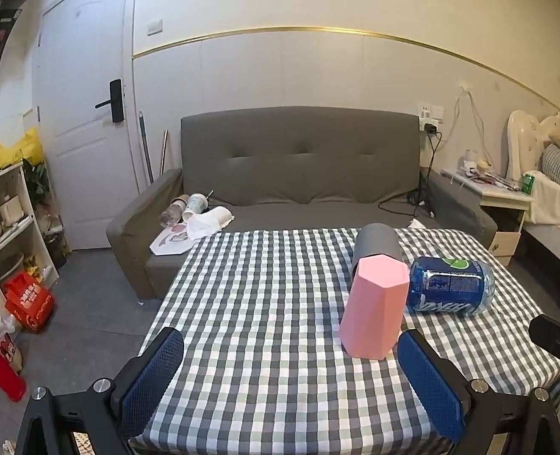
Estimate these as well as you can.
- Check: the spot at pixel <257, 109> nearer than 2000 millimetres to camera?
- Yes.
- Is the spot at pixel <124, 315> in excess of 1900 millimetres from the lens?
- No.
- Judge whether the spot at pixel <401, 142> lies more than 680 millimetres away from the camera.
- Yes.
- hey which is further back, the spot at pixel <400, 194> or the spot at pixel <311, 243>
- The spot at pixel <400, 194>.
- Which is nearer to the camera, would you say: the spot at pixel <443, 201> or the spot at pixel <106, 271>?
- The spot at pixel <443, 201>.
